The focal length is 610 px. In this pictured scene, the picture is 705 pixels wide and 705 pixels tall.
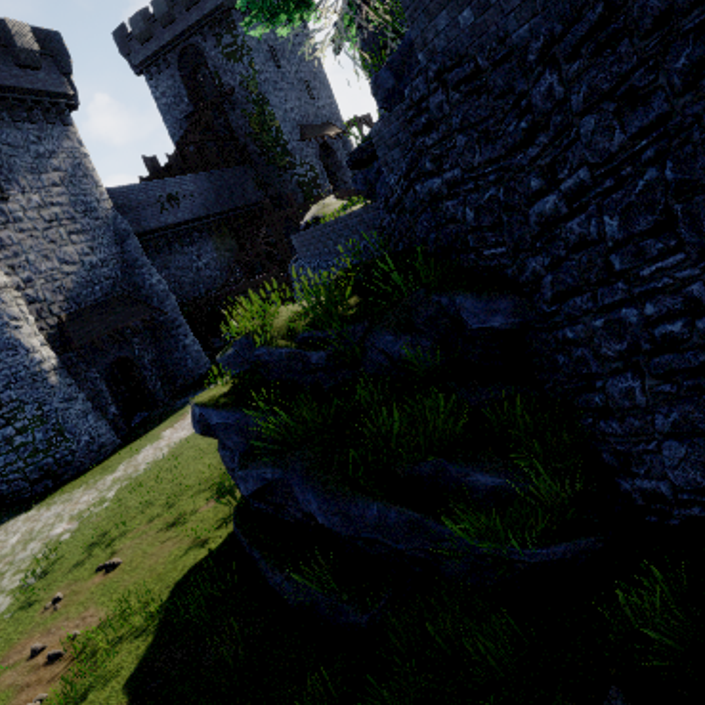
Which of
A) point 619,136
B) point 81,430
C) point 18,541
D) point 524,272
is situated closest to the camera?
point 619,136

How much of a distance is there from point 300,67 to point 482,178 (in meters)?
44.6

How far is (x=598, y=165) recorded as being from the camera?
5.77 meters

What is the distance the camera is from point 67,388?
886 inches

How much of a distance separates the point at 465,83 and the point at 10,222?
2114 centimetres

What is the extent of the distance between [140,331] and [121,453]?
7970 millimetres

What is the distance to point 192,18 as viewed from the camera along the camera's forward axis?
42813 mm

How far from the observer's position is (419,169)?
374 inches

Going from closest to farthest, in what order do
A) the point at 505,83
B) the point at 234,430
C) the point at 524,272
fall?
the point at 505,83
the point at 524,272
the point at 234,430

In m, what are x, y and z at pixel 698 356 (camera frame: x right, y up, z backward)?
(2.84, -0.03, -5.00)

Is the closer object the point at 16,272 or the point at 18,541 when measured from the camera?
the point at 18,541

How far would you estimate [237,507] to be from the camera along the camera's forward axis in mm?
11560

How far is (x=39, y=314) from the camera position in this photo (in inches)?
909

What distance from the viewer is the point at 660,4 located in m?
4.61

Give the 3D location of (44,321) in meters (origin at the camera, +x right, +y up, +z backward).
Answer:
(-11.67, 1.15, -23.24)

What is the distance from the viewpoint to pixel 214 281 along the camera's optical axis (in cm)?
3755

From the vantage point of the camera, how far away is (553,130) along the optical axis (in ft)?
20.4

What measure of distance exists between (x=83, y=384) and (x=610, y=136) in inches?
901

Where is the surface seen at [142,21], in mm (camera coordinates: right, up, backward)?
(-15151, 23811, -44175)

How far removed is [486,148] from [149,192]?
98.0 feet

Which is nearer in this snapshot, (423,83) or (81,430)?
(423,83)

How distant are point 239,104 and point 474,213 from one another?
4062 cm

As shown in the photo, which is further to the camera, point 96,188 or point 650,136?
point 96,188
